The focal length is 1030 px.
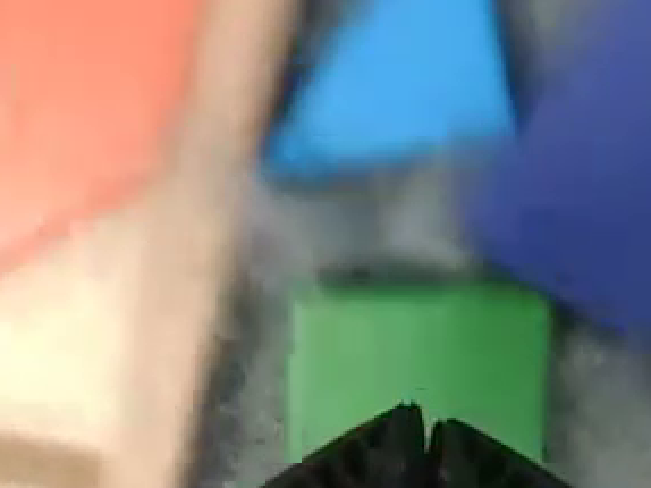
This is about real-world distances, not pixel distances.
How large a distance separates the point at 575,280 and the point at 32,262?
72mm

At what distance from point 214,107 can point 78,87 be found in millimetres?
16

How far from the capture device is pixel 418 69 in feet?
0.425

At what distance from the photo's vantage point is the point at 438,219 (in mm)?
141

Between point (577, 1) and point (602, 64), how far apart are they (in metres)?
0.011

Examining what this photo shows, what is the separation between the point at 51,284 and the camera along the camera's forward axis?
0.144m

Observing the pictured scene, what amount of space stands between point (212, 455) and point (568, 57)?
0.075 metres

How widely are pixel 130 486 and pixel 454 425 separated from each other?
48mm

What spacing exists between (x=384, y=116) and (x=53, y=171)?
0.042m

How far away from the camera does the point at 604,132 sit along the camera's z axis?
0.421 feet

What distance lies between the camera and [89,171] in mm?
134

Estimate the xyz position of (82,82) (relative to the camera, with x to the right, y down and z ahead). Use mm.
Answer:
(-29, -20, 132)

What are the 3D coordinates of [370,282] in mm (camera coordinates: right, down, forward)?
(6, 5, 144)

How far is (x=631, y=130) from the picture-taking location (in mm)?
128

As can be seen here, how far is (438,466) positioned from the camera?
117mm

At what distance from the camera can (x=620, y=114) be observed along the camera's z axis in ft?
0.419

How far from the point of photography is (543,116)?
5.08 inches

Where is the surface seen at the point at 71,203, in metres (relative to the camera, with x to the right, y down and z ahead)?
(-0.031, -0.005, 0.136)
